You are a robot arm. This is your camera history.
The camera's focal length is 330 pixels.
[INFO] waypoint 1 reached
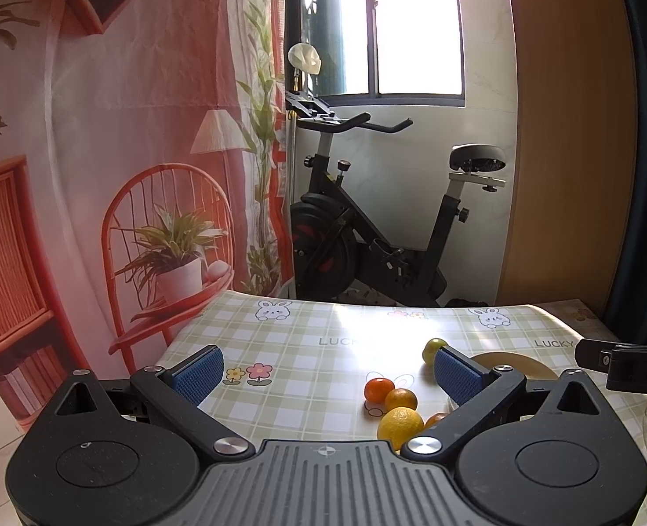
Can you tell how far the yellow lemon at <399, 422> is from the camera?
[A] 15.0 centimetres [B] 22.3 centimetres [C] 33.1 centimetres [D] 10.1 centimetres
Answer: [C]
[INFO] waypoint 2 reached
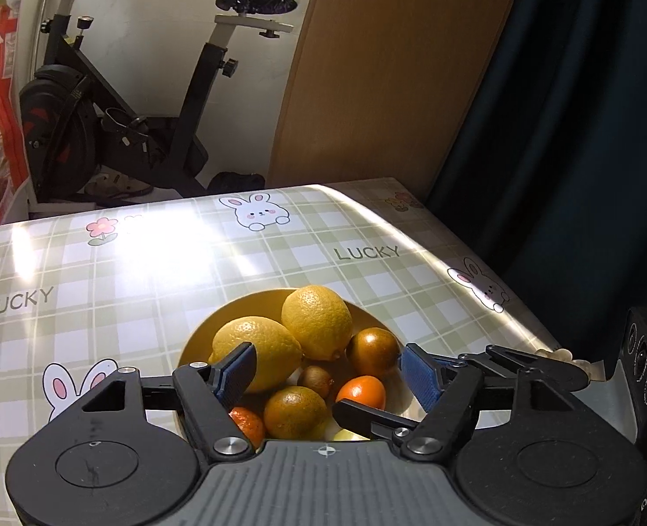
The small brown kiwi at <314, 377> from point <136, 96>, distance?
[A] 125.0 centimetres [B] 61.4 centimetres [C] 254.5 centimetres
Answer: [A]
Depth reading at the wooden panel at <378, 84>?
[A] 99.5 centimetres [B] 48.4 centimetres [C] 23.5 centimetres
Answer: [B]
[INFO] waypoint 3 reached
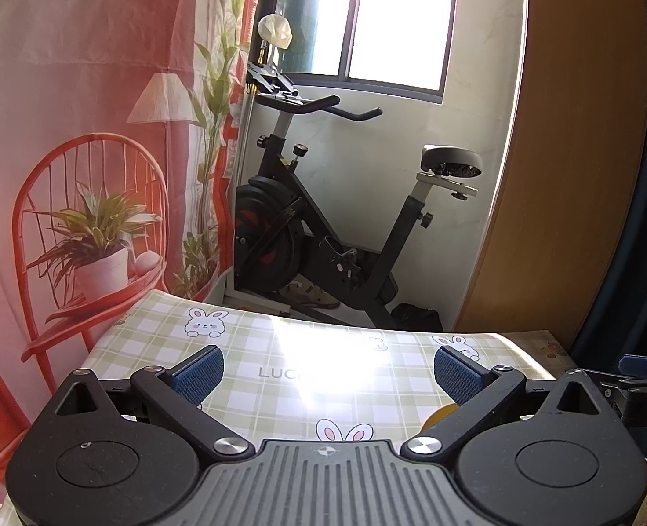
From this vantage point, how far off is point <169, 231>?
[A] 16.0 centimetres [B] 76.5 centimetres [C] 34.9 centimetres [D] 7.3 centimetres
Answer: [B]
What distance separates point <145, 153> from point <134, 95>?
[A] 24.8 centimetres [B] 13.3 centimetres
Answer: [B]
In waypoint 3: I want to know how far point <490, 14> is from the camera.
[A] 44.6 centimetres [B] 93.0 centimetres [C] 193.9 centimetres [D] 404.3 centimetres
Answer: [B]
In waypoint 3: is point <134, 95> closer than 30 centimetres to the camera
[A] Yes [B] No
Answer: [B]
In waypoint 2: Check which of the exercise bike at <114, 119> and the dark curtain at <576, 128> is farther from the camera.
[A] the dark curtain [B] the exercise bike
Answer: [B]
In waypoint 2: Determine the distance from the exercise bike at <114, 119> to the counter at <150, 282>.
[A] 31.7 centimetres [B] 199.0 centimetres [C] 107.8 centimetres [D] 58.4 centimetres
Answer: [D]
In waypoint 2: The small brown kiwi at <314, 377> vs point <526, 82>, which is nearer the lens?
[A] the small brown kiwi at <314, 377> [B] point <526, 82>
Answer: [A]
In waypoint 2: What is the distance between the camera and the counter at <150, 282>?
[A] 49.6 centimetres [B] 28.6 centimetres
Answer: [B]
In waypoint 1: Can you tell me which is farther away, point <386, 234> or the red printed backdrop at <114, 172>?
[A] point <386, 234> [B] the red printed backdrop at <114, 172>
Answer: [A]
